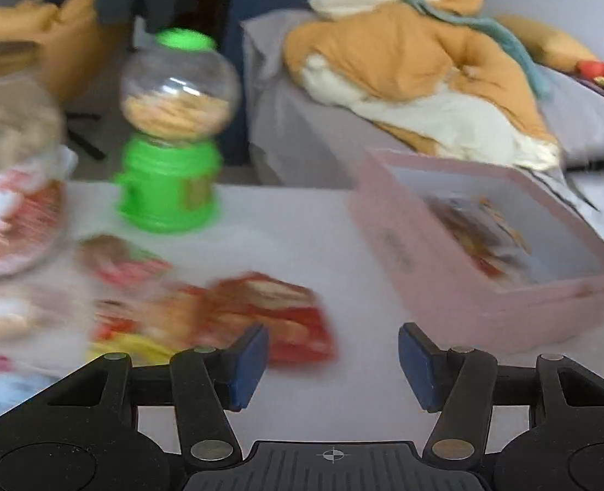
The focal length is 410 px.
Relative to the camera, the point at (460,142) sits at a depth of 0.76 m.
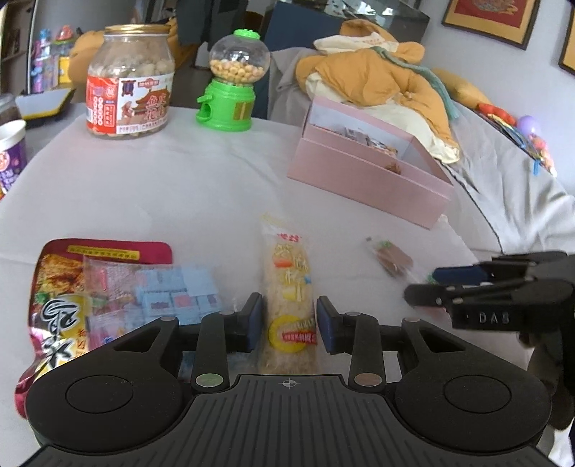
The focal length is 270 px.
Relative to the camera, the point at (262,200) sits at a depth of 0.26 m.
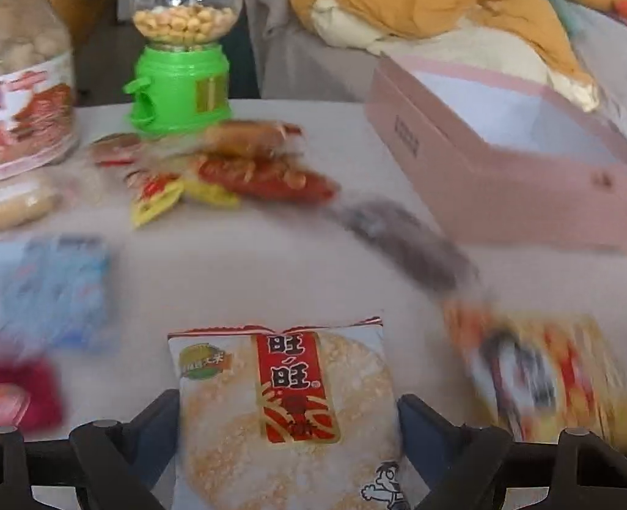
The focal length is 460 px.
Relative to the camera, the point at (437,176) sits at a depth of 0.29 m.
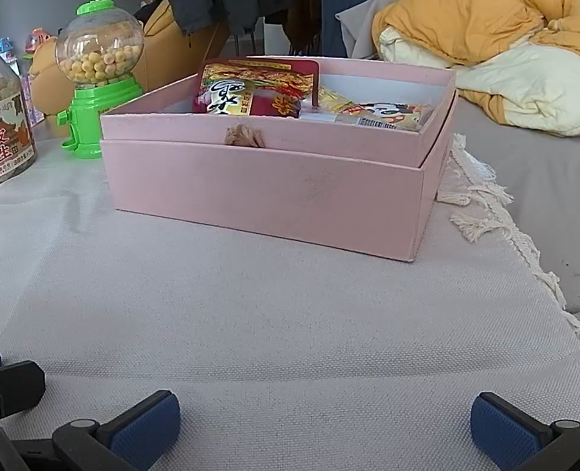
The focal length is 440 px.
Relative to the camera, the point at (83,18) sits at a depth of 0.35 m.
